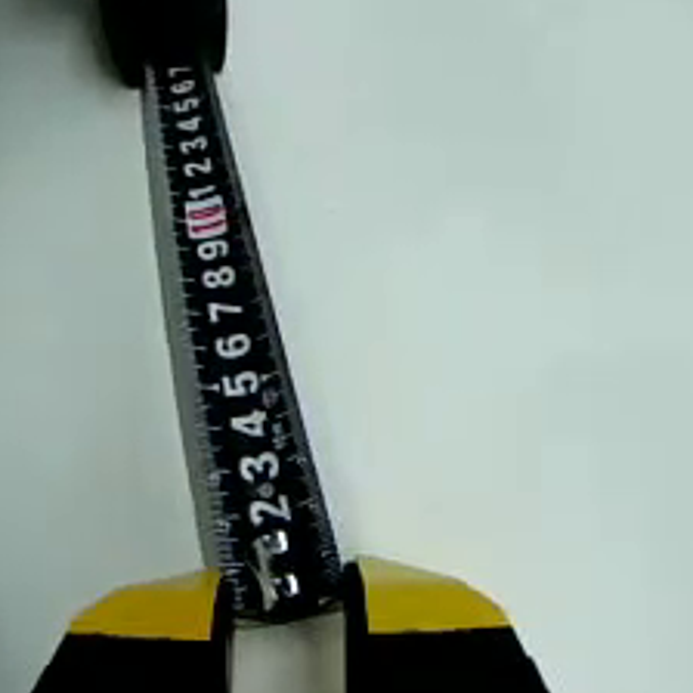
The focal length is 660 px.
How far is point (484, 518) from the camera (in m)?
0.13
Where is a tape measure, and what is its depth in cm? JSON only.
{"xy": [267, 524], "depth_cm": 12.5}
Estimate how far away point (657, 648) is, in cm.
10.8
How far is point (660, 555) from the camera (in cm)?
12.1
